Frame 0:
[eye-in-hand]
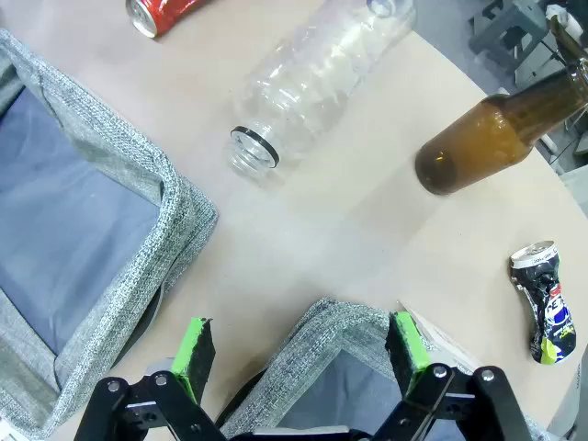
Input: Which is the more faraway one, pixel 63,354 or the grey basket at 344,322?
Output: pixel 63,354
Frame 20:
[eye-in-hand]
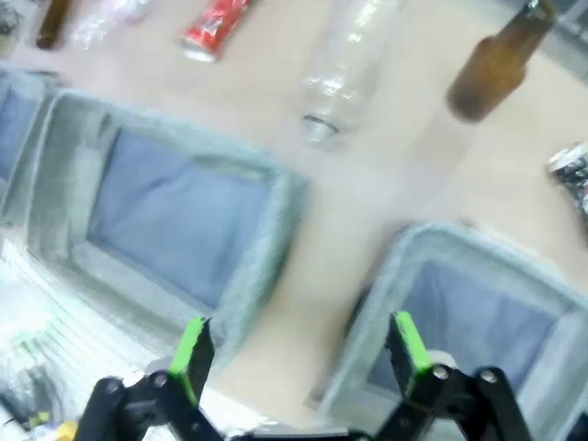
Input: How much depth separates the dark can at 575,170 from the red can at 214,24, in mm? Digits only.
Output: 71
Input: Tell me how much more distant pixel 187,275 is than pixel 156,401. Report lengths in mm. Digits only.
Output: 289
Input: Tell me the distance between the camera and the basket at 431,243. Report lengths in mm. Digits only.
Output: 322
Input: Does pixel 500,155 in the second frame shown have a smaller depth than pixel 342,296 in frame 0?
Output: no
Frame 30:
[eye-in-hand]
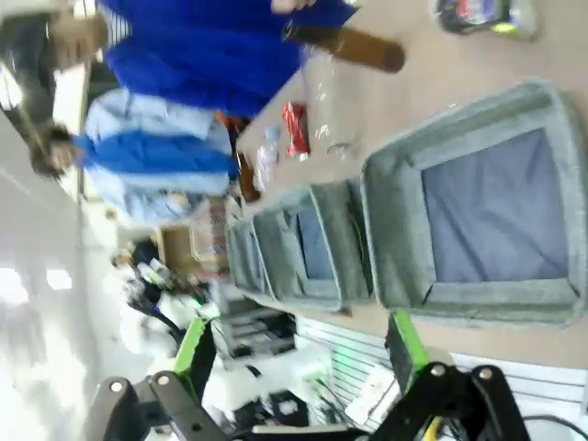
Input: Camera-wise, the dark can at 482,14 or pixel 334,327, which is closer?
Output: dark can at 482,14
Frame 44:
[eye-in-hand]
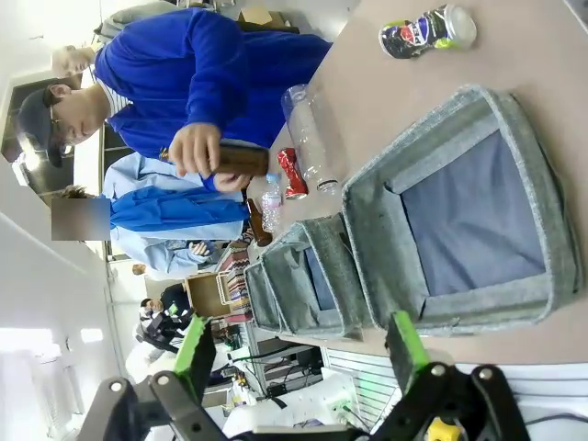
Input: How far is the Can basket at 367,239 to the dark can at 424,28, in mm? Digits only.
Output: 307
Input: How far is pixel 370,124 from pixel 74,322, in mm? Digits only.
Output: 4050
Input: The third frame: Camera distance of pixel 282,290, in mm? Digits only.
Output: 777
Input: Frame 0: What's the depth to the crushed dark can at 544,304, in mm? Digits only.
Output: 261
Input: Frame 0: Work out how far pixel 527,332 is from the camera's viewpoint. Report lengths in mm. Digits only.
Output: 297
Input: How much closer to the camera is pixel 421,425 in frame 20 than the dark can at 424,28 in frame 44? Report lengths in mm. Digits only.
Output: 248
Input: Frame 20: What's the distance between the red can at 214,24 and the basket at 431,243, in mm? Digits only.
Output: 353
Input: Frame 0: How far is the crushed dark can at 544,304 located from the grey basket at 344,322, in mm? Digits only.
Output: 241
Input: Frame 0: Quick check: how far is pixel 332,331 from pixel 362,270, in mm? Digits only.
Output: 107
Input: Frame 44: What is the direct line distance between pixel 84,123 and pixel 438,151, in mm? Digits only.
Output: 828
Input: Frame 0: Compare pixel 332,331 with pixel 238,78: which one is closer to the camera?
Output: pixel 332,331
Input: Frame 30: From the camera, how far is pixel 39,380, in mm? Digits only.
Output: 2175
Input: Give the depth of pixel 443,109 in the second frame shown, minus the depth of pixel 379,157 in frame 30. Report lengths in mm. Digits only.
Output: -96
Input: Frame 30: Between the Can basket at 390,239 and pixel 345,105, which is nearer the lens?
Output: Can basket at 390,239
